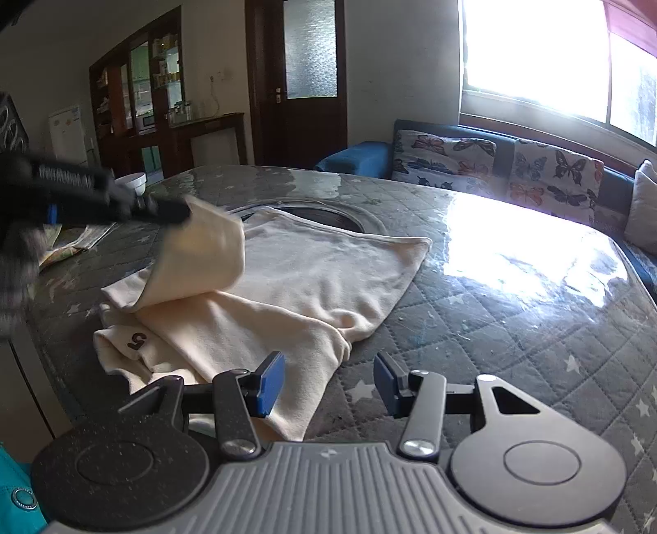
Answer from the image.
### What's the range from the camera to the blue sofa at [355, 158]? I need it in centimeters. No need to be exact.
139 cm from the camera.

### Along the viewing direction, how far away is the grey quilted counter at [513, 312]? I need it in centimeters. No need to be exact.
The camera is 28 cm from the grey quilted counter at [513, 312].

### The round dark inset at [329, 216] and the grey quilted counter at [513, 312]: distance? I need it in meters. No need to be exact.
Estimated: 0.32 m.

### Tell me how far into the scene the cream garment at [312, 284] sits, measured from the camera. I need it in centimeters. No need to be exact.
32 cm or so.

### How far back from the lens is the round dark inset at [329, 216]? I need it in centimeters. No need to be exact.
It's 49 cm away.

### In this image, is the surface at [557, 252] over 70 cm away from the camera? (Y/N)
N.

